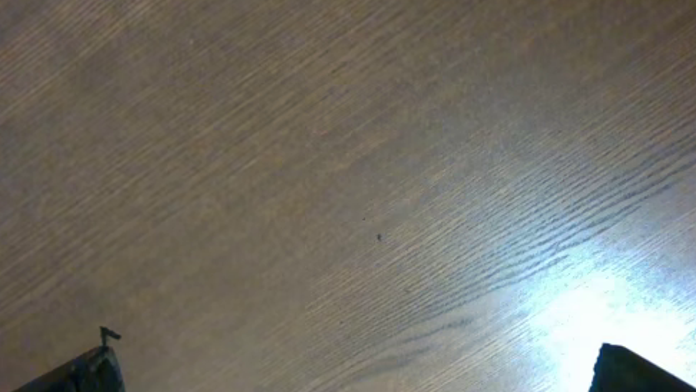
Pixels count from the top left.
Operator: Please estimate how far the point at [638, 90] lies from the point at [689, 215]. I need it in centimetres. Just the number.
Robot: 9.2
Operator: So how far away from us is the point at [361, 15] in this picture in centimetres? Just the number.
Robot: 27.8
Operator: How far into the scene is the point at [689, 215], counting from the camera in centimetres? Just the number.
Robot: 30.7
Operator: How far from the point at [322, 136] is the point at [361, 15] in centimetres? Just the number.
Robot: 7.6
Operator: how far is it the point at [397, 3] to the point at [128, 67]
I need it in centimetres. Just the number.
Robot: 16.4
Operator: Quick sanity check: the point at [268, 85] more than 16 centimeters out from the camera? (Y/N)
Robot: Y.
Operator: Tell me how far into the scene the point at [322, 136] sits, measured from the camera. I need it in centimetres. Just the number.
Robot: 28.7
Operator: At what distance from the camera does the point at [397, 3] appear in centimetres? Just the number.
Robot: 27.8
